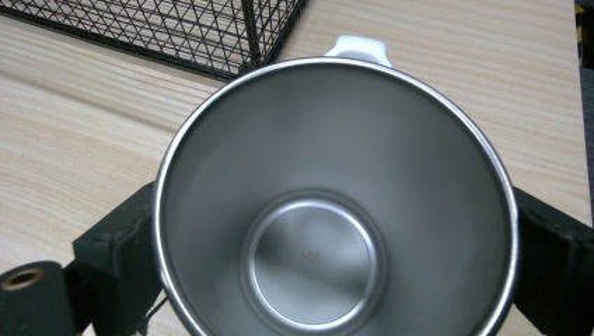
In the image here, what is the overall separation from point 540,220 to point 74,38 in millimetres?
309

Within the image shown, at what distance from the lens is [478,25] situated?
0.242 m

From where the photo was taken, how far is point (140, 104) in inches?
8.29

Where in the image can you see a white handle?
[357, 46]

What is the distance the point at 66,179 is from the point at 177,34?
13.1 cm

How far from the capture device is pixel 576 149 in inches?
7.55

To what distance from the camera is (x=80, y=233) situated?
0.563ft

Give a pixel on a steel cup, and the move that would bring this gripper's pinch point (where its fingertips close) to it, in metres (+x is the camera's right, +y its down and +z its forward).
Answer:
(336, 203), offset (0.005, 0.006, -0.008)

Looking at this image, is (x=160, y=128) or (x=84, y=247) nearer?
(x=84, y=247)

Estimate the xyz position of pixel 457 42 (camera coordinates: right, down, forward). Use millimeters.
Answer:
(125, -97, 234)

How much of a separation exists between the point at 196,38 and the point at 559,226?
24.3 centimetres

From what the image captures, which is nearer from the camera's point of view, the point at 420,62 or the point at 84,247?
the point at 84,247

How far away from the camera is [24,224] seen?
0.174m

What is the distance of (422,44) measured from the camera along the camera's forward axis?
0.767 feet

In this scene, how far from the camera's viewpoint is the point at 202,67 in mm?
219

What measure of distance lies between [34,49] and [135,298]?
10.62 inches

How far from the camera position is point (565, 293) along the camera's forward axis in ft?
0.196

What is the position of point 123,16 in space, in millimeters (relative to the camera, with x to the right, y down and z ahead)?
(-134, -118, 234)
